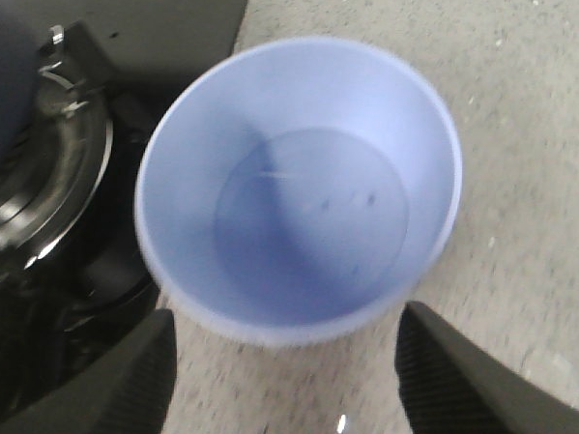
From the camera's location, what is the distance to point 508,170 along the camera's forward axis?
0.900 ft

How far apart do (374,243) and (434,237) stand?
0.061m

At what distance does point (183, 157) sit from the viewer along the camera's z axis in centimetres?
25.2

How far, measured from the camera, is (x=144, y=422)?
9.0cm

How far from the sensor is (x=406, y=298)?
25.6 cm

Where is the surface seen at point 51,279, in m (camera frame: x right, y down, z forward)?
(-0.148, 0.039, 0.298)

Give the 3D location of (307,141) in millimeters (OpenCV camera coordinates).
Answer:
(11, -46, 287)

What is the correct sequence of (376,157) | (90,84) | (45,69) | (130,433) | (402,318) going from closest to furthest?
(130,433), (402,318), (376,157), (45,69), (90,84)

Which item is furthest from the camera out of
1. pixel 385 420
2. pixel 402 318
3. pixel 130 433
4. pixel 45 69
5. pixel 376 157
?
pixel 45 69

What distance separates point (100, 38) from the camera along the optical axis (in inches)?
14.82

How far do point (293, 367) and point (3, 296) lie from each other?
18.9 centimetres

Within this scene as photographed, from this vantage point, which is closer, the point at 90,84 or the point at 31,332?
the point at 31,332

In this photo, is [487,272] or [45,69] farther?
[45,69]

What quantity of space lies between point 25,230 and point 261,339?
19.6 cm

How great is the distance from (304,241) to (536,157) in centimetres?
14.2

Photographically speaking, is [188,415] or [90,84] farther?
[90,84]

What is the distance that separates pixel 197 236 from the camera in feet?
0.844

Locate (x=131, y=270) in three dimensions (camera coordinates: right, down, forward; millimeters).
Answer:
(-97, 33, 292)

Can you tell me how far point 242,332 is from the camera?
7.57 inches

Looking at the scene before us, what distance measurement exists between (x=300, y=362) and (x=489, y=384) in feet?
0.608

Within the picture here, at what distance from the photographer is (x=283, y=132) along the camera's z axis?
0.944 feet

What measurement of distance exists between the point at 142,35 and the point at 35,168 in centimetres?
13.6

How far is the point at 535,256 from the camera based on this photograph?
25.3cm
